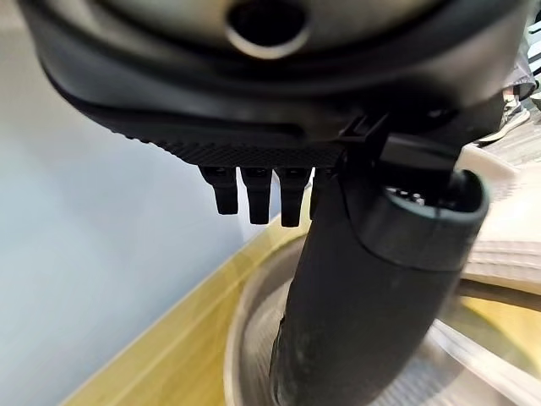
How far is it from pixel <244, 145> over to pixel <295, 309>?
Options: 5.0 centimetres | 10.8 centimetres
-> 5.0 centimetres
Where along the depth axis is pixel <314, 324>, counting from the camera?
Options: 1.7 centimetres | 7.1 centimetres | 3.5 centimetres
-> 7.1 centimetres
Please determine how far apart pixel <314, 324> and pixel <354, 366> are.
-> 1.7 centimetres.
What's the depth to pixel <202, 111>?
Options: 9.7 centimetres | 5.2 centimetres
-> 5.2 centimetres
